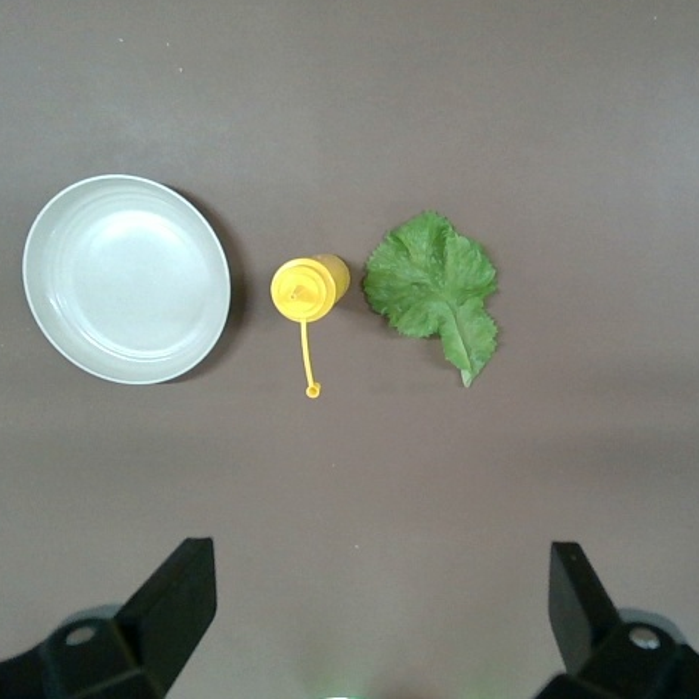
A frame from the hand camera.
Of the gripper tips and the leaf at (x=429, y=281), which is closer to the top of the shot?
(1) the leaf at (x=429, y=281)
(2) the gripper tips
1
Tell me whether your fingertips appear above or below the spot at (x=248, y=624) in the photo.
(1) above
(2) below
1
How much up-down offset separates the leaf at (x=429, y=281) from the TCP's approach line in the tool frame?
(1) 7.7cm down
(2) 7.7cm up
2
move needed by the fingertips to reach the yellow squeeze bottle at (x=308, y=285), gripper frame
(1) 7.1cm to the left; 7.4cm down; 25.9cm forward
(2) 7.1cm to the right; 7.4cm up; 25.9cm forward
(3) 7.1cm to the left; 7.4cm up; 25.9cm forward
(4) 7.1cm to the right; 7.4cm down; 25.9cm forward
3
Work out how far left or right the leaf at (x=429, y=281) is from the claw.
1.9cm to the right
